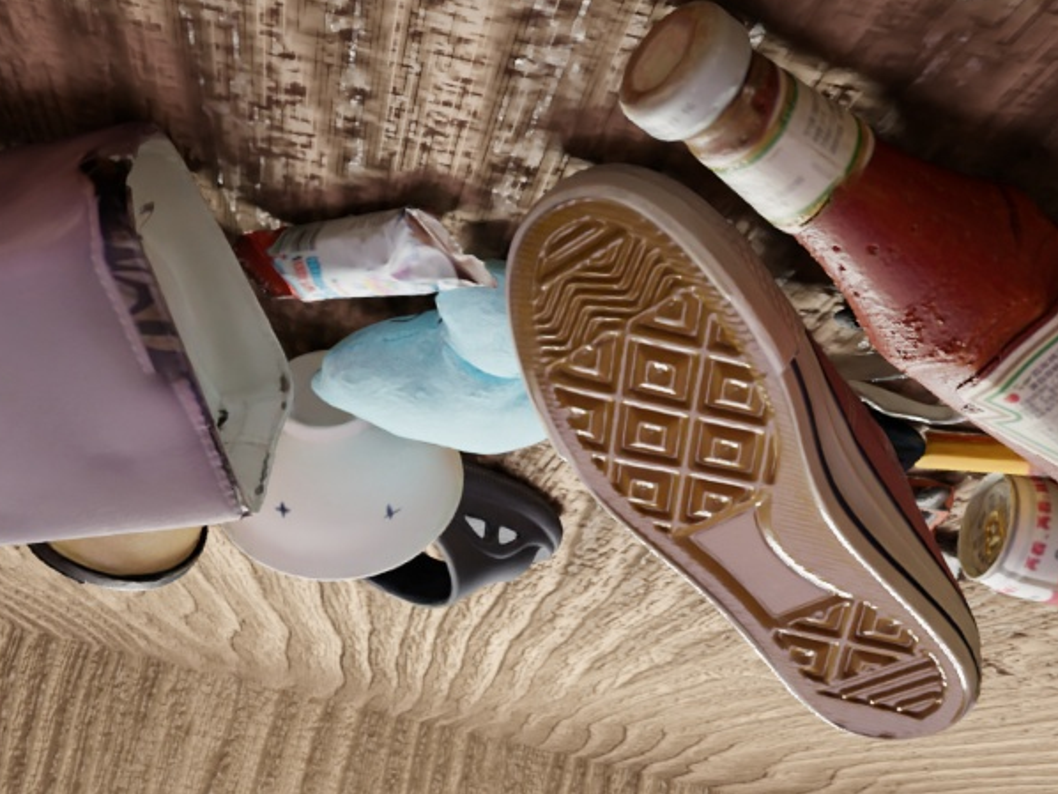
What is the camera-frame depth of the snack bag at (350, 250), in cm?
59.3
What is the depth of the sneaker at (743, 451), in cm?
55.3
